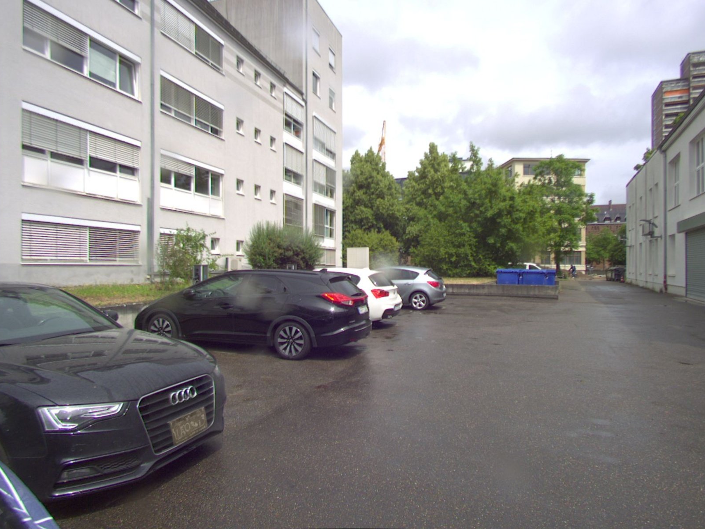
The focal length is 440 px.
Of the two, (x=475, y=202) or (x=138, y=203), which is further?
(x=475, y=202)

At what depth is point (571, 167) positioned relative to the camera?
5331cm

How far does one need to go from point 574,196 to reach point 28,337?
56.8 metres

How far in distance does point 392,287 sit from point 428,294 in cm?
437

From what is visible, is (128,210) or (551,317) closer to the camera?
(551,317)

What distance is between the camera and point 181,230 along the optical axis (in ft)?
52.8

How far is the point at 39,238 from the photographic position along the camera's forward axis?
1298cm

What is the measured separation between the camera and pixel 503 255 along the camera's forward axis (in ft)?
103

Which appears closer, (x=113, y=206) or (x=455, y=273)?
(x=113, y=206)

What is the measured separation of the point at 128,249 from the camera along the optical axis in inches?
761

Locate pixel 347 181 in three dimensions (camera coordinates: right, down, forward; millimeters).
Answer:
(-486, -8303, 45541)

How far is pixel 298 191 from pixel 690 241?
21892 mm

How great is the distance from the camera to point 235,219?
22240 mm

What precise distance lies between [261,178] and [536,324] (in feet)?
56.9

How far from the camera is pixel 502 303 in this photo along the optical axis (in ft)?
59.8

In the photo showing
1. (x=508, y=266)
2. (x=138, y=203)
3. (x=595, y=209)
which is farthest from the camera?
(x=595, y=209)

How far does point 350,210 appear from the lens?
147ft

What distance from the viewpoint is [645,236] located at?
2937cm

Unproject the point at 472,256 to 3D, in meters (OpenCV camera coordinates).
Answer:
(7.79, -0.49, 28.36)

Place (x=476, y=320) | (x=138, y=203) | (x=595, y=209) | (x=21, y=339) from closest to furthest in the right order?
(x=21, y=339) → (x=476, y=320) → (x=138, y=203) → (x=595, y=209)

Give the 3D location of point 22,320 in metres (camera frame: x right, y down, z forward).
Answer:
(-3.47, 0.57, 4.65)

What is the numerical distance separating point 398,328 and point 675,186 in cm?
2366

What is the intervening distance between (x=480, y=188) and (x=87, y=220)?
21.6 meters
